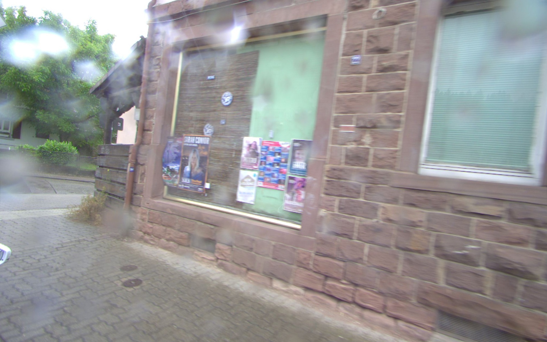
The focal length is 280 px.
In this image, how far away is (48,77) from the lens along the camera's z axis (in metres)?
18.9

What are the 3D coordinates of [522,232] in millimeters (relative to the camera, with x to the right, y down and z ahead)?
(1958, 407, 2225)

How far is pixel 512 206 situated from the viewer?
226cm

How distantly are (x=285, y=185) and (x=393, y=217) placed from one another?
4.49ft

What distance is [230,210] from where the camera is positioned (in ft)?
12.8

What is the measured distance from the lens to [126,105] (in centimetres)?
634

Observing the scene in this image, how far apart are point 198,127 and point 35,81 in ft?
65.7

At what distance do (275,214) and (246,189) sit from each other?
530 mm

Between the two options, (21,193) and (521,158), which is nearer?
(521,158)

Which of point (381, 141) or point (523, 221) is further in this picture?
point (381, 141)

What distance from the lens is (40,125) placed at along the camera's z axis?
22952mm

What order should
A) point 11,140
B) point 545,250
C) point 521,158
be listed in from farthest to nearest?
point 11,140 > point 521,158 > point 545,250

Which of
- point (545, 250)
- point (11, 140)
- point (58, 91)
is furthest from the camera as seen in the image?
point (11, 140)

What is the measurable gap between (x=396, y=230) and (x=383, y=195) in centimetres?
34

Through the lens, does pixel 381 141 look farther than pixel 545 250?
Yes

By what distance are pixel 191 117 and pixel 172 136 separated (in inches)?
17.7

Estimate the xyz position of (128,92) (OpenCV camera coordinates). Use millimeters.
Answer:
(-2805, -1582, 5374)

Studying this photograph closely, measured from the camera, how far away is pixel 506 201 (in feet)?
7.46

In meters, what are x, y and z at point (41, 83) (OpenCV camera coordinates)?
(-15.67, -6.18, 18.88)

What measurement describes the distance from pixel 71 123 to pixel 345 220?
28128 mm

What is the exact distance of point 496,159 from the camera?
2.54m

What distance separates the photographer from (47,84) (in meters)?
19.7

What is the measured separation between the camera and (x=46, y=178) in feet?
49.9
